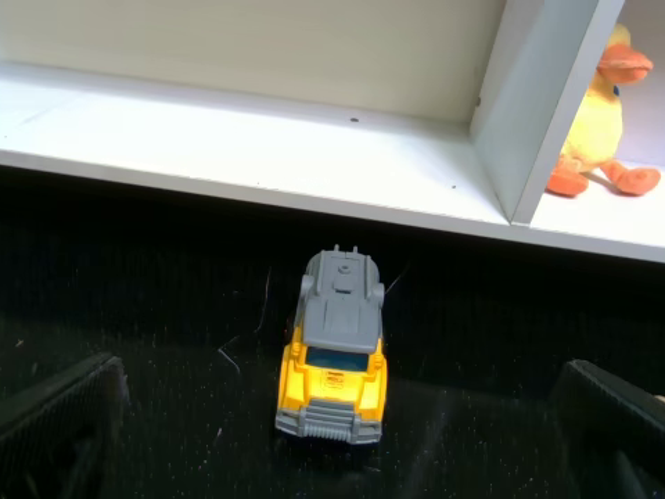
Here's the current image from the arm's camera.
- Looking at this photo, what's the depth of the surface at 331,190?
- 308 millimetres
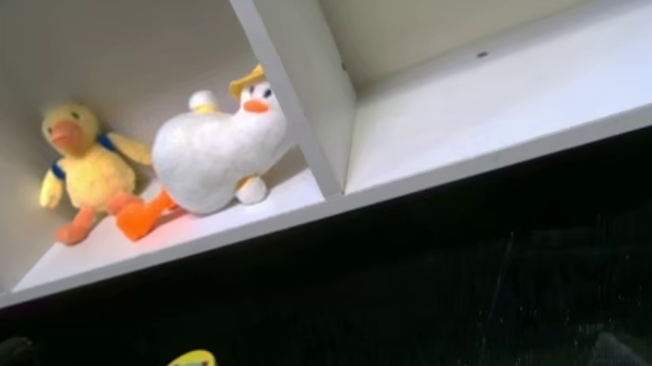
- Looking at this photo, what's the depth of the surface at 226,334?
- 384 millimetres
